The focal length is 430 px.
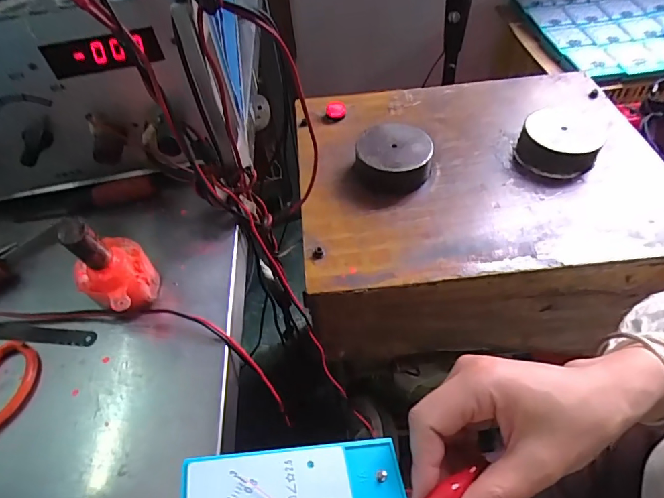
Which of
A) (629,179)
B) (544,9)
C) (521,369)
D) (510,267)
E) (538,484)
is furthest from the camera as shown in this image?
(544,9)

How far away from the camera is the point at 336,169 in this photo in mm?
566

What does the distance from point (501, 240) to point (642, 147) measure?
25.7cm

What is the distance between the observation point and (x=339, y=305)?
0.46 meters

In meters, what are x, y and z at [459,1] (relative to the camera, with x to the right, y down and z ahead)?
(0.301, -0.586, 1.039)

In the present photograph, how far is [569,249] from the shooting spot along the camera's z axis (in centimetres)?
45.8

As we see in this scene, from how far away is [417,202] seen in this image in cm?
52.4

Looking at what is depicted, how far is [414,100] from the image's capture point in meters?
0.65

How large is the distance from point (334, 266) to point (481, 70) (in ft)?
3.77

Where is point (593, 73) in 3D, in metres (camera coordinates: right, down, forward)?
(0.625, -0.419, 1.047)

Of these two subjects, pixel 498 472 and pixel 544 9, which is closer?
pixel 498 472

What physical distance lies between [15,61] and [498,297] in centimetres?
48.2

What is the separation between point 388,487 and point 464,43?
1.24 m

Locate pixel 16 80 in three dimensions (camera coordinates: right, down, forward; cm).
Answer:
(-23.1, -12.3, 31.6)

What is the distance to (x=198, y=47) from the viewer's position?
0.937 ft

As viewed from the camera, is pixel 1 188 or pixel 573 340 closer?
pixel 1 188

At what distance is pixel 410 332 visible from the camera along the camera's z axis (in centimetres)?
53.7

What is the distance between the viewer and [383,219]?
1.662ft

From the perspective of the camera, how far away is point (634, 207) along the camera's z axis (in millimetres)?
504

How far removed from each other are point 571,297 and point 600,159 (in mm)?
187

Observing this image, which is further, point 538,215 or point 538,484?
point 538,215

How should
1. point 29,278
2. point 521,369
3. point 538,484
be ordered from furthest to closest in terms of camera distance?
1. point 29,278
2. point 521,369
3. point 538,484

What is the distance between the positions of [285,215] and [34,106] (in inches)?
41.38
